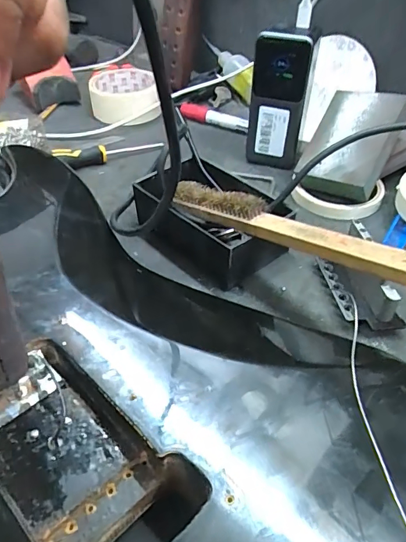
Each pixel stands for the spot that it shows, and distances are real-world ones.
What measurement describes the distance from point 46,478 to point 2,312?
83mm

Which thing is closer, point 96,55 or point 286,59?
point 286,59

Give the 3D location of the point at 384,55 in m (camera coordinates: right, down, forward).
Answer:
(0.197, -0.235, 0.461)

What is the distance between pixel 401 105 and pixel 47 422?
15.33 inches

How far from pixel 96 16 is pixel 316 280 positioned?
2.357 feet

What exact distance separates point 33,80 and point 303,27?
343 millimetres

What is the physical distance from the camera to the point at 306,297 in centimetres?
32.8

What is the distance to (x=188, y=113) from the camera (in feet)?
1.766

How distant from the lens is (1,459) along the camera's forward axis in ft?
0.658

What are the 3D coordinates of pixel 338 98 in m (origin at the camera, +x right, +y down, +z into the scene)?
(0.135, -0.172, 0.421)

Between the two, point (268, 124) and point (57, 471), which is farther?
point (268, 124)

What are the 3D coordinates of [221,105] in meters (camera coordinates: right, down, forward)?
(0.026, -0.229, 0.585)

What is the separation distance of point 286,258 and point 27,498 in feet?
0.828

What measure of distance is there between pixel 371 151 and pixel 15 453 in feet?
1.176

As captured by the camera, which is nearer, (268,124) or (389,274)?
(389,274)

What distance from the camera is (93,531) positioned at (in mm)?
185

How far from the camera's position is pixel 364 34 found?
0.467 meters

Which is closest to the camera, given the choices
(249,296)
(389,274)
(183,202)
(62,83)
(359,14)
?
(389,274)

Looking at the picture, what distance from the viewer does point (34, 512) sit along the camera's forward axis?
0.184m

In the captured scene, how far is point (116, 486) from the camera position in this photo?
7.84 inches

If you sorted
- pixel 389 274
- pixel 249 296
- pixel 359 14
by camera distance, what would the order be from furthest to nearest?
1. pixel 359 14
2. pixel 249 296
3. pixel 389 274

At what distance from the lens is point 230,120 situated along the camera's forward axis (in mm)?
528

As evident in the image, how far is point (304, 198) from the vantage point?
408 millimetres
